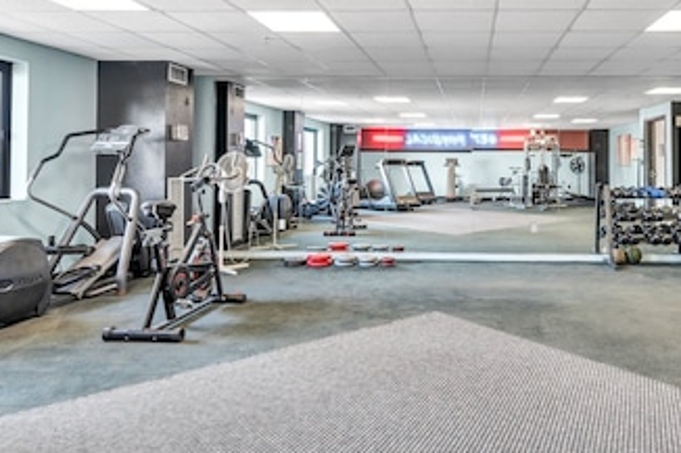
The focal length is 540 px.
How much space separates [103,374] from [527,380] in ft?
8.07

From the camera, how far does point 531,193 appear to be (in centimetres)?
1440

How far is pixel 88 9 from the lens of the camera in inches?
182

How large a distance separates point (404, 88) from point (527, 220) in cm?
492

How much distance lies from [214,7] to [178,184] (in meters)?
3.13

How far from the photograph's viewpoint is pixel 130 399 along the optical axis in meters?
3.25

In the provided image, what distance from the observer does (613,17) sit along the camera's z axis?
12.9 feet

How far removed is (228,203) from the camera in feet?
27.8

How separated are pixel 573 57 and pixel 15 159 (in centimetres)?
590

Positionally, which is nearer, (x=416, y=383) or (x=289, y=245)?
(x=416, y=383)

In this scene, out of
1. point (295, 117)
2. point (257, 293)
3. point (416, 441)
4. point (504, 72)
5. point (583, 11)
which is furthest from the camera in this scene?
point (295, 117)

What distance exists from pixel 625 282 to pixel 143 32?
5371 millimetres

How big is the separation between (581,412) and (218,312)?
3177 millimetres

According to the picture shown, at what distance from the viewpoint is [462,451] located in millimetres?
2391

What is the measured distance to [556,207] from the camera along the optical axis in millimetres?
14705

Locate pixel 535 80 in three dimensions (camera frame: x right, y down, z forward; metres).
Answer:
(2.88, -2.14, 7.39)

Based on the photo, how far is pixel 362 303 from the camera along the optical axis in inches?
197

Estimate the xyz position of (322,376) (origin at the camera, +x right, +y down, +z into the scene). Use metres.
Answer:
(-0.05, 0.84, 3.35)

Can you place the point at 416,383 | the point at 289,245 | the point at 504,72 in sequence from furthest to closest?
the point at 289,245 > the point at 504,72 > the point at 416,383

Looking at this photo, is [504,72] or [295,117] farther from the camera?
[295,117]

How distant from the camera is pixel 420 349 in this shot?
3711 mm

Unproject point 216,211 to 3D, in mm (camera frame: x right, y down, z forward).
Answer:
(-1613, -265, 8150)
